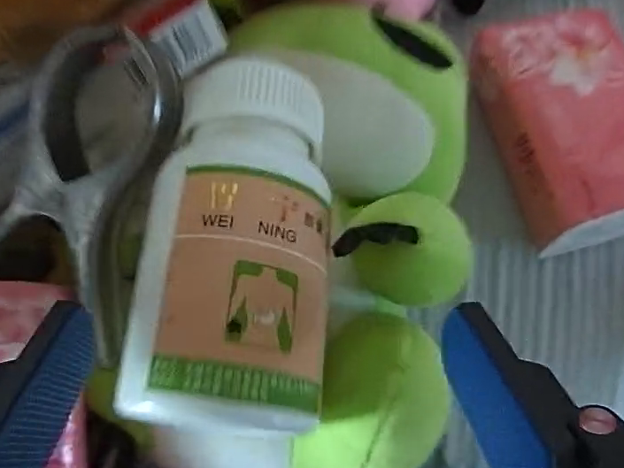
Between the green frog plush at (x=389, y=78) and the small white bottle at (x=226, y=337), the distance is 0.114 m.
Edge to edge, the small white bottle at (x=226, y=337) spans 0.047 m.
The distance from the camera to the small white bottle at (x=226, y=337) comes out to 0.116 m.
